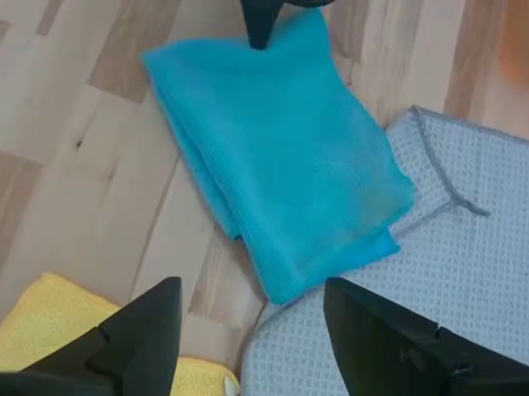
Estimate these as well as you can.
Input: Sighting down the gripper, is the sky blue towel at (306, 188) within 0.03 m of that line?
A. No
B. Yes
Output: A. No
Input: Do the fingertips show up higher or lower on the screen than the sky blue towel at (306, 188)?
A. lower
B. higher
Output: A. lower
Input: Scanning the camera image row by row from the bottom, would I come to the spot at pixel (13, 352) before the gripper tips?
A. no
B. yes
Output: B. yes
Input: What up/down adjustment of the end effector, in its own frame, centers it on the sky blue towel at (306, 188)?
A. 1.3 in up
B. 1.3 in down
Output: B. 1.3 in down
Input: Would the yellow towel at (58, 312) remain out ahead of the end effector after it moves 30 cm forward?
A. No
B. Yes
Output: A. No
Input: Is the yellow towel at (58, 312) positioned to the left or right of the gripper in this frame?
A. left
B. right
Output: A. left
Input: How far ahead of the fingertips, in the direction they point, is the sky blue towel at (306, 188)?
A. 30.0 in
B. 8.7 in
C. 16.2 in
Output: B. 8.7 in
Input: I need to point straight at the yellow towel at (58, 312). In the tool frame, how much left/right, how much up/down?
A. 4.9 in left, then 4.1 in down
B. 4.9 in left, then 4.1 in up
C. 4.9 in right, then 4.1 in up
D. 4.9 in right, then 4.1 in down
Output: A. 4.9 in left, then 4.1 in down
